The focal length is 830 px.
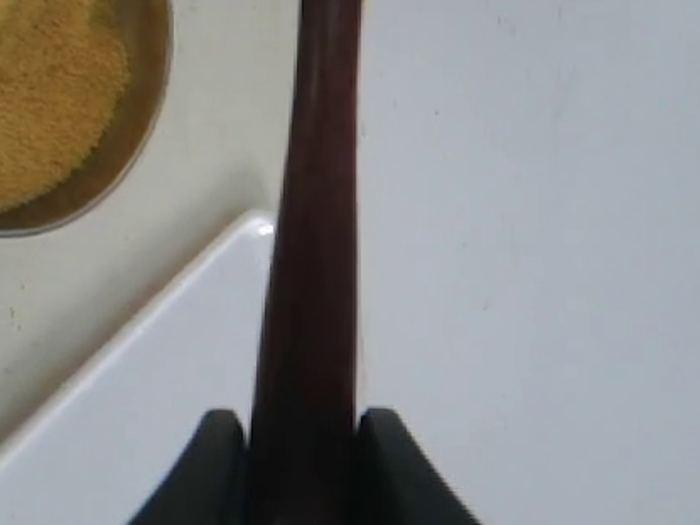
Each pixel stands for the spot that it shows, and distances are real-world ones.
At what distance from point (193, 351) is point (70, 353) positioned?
97 mm

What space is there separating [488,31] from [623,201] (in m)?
0.135

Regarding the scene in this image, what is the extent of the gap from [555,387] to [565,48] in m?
0.242

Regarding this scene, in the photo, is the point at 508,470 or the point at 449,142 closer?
the point at 449,142

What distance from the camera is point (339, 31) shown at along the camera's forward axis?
0.373 ft

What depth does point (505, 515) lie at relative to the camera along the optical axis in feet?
2.258

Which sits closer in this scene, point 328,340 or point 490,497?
point 328,340

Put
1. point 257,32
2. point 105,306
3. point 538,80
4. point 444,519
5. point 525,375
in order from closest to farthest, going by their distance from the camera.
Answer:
point 444,519
point 105,306
point 257,32
point 538,80
point 525,375

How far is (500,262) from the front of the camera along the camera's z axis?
59.0 centimetres

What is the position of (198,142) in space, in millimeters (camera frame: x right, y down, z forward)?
(-85, -67, 458)

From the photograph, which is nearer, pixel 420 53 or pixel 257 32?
pixel 257 32

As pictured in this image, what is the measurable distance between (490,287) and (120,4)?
1.182 ft

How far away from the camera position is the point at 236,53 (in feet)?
1.560

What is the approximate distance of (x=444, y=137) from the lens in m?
0.572

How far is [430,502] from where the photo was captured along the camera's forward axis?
9.2 centimetres

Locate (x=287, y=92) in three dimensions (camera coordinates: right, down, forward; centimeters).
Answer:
(-4.0, -10.9, 52.7)

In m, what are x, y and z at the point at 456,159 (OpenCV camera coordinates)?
(0.073, -0.071, 0.575)

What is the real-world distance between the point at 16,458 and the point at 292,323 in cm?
31.8

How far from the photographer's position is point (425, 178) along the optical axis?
0.593 meters

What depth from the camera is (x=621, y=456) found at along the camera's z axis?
605 millimetres

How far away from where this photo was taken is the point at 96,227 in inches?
15.81

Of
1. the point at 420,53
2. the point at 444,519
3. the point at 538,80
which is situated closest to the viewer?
the point at 444,519
